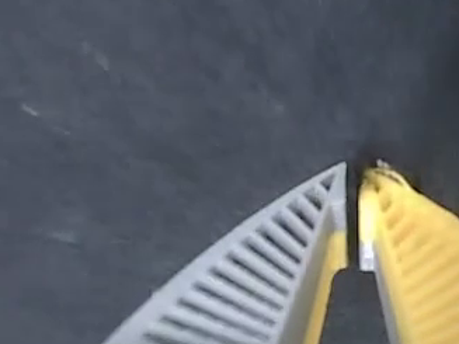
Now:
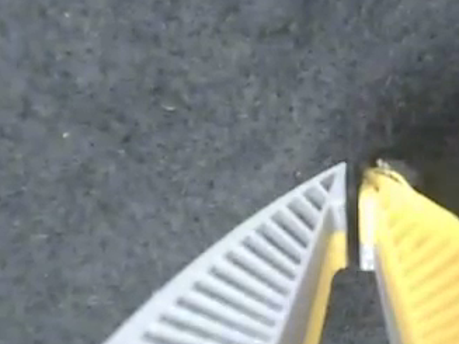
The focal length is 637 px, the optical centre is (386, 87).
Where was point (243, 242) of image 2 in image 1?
on the gripper
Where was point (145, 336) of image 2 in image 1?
on the gripper
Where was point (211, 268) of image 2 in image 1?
on the gripper
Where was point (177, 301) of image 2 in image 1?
on the gripper
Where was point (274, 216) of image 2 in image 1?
on the gripper
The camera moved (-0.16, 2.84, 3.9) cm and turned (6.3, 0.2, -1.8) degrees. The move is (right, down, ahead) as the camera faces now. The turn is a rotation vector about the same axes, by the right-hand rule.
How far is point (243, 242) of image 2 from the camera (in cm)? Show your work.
Same point in image 1: it moves with the camera, so can't triangulate
Depth by eye ≈ 10.2 cm
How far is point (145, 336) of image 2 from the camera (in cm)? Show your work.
Same point in image 1: it moves with the camera, so can't triangulate
Depth by eye ≈ 8.4 cm
